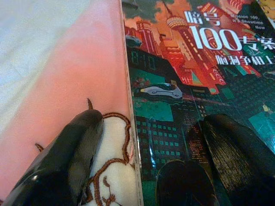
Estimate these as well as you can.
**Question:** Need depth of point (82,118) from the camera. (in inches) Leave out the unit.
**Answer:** 3.6

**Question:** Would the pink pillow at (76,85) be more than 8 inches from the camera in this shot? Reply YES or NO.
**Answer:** NO.

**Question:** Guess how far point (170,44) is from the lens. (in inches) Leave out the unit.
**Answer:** 5.2

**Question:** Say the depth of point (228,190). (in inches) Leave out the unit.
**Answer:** 3.0

